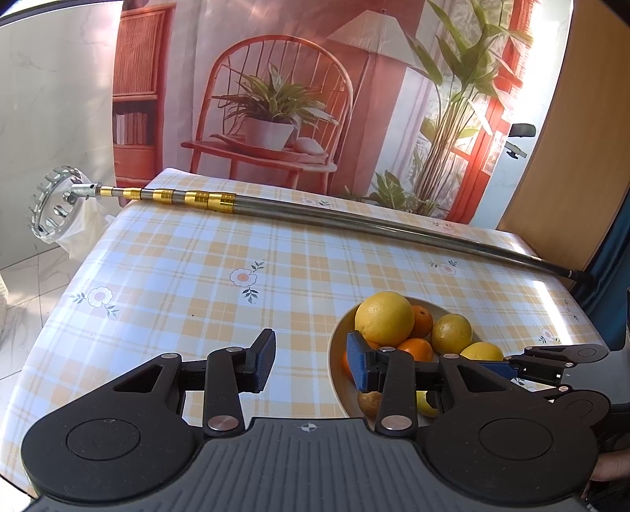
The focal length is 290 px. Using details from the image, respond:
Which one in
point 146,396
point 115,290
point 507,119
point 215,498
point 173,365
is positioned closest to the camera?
point 215,498

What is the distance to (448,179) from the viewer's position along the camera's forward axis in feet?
2.684

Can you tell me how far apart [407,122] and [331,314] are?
66.7 cm

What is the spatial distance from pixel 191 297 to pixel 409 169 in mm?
752

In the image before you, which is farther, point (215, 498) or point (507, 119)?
point (507, 119)

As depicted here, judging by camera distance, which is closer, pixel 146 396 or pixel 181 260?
pixel 146 396

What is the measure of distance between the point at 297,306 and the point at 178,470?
0.273 meters

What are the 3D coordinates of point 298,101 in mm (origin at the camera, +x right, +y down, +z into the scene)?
(-29, -443, 706)

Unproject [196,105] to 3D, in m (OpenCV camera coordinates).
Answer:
(-0.320, -0.455, 0.701)

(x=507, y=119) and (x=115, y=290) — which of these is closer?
(x=115, y=290)

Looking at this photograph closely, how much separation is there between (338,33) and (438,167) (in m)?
0.489

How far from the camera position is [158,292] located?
11.12 inches

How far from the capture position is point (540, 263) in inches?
20.18

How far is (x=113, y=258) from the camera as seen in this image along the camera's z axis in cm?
30.4

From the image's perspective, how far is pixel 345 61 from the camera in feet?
2.061

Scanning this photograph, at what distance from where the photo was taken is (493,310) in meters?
0.380

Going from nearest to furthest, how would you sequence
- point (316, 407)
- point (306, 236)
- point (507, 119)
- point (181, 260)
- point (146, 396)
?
point (146, 396), point (316, 407), point (181, 260), point (306, 236), point (507, 119)

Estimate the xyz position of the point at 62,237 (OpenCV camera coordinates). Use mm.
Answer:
(-449, -51, 393)

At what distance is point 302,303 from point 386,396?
0.820ft

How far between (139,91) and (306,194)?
2.088 feet

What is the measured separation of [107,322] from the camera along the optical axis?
0.235 m

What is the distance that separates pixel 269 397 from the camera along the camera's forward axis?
8.86 inches

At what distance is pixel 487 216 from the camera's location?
1.091 metres
